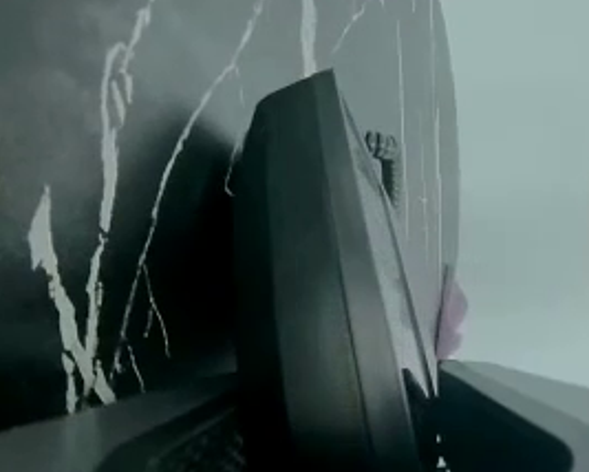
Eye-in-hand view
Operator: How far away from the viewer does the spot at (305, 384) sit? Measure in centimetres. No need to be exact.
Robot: 7 centimetres
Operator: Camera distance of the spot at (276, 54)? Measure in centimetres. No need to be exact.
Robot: 11 centimetres
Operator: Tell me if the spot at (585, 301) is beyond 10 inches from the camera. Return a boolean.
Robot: true
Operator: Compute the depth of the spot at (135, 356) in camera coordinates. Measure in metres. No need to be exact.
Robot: 0.08 metres
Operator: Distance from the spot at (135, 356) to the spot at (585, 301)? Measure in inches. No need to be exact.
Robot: 33 inches
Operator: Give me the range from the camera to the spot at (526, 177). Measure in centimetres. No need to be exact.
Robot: 55 centimetres
